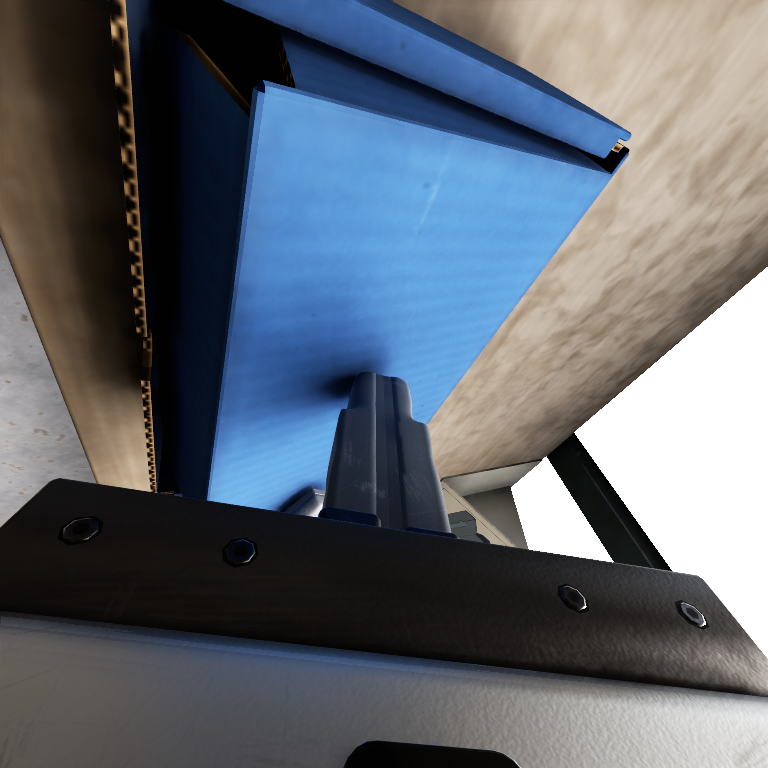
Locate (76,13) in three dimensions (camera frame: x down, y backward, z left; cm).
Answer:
(-10.9, -11.7, 9.1)

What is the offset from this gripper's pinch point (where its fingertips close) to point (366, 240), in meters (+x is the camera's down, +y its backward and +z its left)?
(-0.040, 0.055, 0.002)

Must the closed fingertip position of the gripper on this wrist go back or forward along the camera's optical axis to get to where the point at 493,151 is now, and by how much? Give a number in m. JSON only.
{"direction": "back", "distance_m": 0.054}

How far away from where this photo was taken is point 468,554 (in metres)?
0.064

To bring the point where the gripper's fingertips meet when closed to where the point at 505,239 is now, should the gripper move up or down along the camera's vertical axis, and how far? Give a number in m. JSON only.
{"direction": "up", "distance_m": 0.053}

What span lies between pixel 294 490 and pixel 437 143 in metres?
0.167

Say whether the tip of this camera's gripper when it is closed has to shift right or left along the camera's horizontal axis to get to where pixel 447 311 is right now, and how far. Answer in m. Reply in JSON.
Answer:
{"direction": "right", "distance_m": 0.026}

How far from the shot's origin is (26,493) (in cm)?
150.1

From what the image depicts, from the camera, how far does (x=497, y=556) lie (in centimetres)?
6.5

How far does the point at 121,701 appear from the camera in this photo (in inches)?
1.49

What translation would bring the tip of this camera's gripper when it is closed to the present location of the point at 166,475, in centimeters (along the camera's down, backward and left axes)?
(4.4, -6.3, 11.5)

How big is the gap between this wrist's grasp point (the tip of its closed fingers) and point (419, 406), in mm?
62

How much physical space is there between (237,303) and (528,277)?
12.1 centimetres

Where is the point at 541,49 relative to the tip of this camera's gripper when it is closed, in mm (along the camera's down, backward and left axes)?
(-145, -14, -68)

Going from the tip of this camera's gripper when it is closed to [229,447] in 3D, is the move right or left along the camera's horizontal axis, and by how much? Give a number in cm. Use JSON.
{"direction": "left", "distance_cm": 5.0}

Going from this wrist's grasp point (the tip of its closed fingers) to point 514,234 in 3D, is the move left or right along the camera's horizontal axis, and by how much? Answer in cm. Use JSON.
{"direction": "right", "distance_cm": 4.6}

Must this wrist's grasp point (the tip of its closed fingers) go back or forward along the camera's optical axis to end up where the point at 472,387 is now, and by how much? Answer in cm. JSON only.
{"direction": "forward", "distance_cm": 22.1}

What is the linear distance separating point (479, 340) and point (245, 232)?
0.428ft

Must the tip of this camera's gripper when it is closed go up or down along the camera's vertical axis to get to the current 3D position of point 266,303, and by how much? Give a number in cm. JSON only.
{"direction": "up", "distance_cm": 2.4}

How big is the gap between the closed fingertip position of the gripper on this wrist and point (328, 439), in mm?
38
